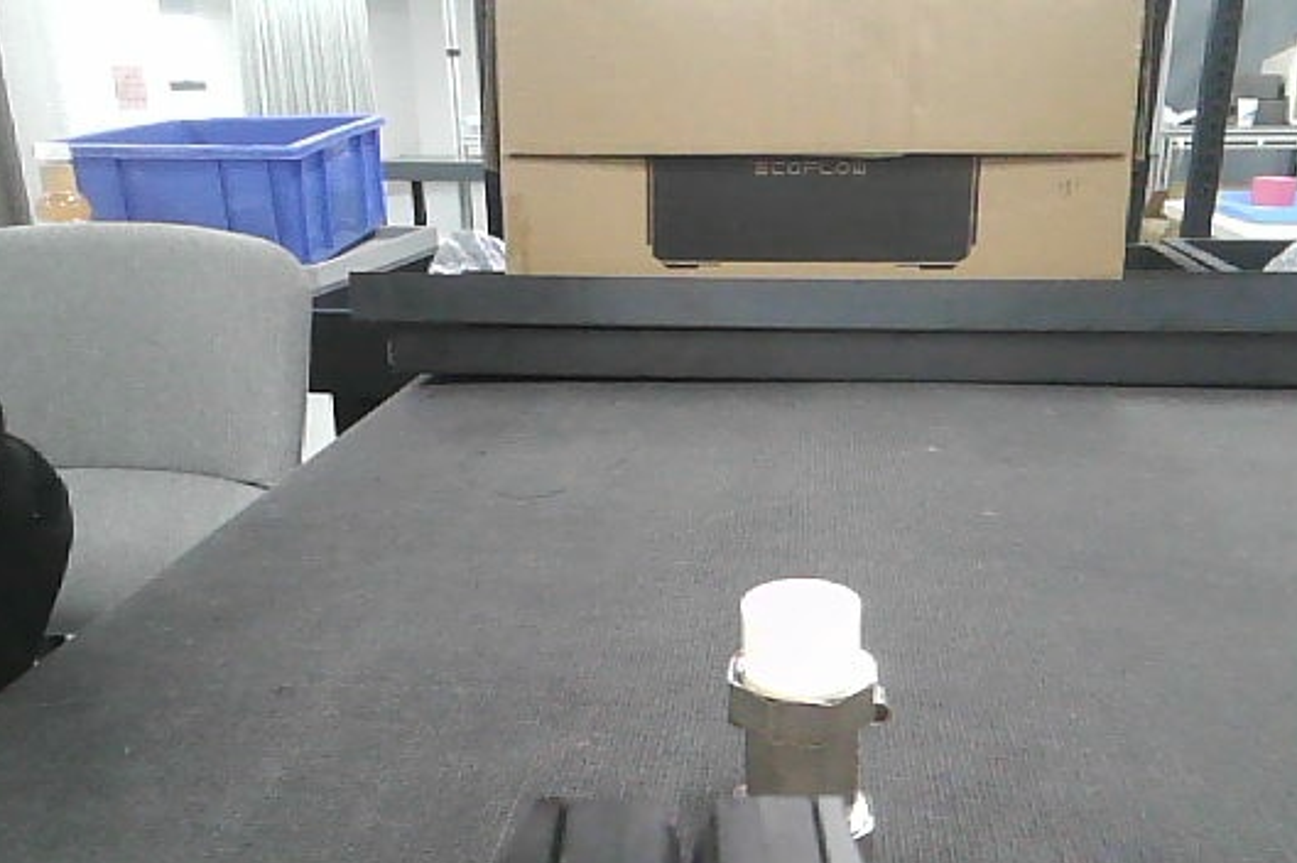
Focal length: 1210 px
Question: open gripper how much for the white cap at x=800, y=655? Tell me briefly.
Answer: Around 0.031 m, I'd say.

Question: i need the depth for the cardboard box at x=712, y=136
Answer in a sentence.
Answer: Its depth is about 0.841 m.

